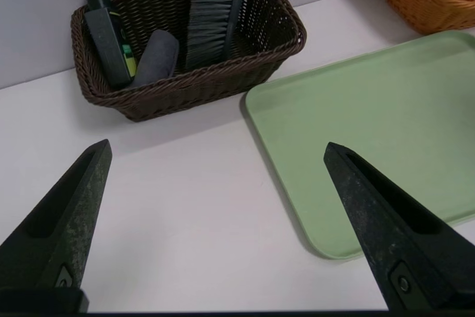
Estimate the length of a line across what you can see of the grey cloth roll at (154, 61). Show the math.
Real size ≈ 5.1 cm
Opposite edges: (141, 56), (173, 70)
Size in pixels = √((173 - 141)² + (70 - 56)²) = 35 px
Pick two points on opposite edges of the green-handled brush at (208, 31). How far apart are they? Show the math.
Real size ≈ 6.8 cm
Opposite edges: (187, 30), (232, 34)
Size in pixels = √((232 - 187)² + (34 - 30)²) = 45 px
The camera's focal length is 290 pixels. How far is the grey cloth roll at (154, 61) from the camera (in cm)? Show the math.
Distance from the camera = focal length · real size / size in pixels = 290 · 5.1 / 35 = 42.3 cm
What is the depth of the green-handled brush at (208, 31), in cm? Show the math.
Distance from the camera = focal length · real size / size in pixels = 290 · 6.8 / 45 = 43.8 cm
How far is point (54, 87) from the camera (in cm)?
51.2
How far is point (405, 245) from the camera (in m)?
0.076
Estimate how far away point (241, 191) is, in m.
0.381
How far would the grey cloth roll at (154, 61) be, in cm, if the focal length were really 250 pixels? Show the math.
Distance from the camera = focal length · real size / size in pixels = 250 · 5.1 / 35 = 36.4 cm
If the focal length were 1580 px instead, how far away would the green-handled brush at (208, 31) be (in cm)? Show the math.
Distance from the camera = focal length · real size / size in pixels = 1580 · 6.8 / 45 = 238.8 cm
